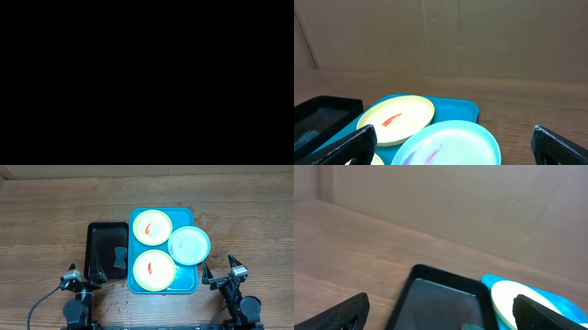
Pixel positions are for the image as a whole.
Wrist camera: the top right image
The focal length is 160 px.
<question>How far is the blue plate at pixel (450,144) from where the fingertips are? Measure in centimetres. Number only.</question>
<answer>24.9</answer>
